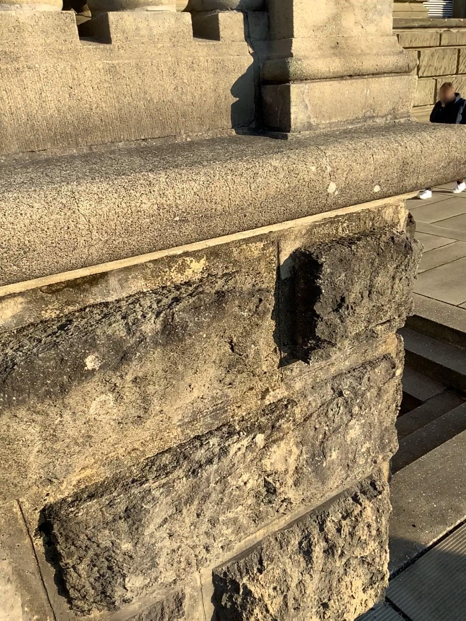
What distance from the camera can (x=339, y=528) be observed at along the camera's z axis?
165 centimetres

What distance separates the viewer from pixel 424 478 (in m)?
2.67

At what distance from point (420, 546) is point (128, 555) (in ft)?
5.18

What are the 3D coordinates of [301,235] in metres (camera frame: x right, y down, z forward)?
(0.17, -0.17, 1.28)

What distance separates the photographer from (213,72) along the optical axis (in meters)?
1.16

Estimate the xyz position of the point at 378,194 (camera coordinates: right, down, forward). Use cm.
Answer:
(35, -26, 123)

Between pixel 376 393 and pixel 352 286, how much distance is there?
0.46 metres

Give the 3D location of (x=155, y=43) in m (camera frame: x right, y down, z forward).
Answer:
(-0.16, -0.55, 1.09)

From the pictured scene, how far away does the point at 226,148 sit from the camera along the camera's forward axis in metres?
1.07

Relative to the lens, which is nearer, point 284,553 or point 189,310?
point 189,310

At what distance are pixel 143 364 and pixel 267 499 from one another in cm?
65

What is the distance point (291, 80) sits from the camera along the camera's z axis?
3.80ft

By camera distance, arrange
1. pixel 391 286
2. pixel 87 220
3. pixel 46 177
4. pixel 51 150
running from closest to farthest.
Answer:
pixel 87 220, pixel 46 177, pixel 51 150, pixel 391 286

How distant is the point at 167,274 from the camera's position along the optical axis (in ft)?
3.63

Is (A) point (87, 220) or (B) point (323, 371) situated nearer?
(A) point (87, 220)

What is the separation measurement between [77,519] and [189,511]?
257mm

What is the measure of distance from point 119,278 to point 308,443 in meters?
0.74

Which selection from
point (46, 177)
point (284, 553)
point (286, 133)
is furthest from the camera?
point (284, 553)

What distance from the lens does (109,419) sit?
1.01 meters

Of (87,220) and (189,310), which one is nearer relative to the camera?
(87,220)

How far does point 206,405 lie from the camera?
1.27m

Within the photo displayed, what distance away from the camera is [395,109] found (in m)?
1.32

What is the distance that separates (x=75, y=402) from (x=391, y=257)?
0.88 m
